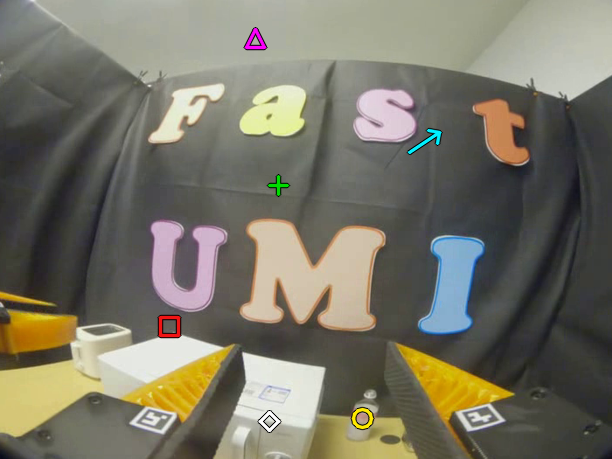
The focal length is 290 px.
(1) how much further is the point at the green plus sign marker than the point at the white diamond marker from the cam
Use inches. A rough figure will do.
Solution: 18 in
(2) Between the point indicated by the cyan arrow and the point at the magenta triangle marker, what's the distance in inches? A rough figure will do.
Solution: 61 in
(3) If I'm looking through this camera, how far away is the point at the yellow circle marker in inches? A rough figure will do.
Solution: 20 in
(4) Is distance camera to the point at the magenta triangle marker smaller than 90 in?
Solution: Yes
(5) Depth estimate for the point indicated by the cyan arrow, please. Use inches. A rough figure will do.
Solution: 28 in
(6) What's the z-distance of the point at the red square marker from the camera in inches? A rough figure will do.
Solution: 29 in
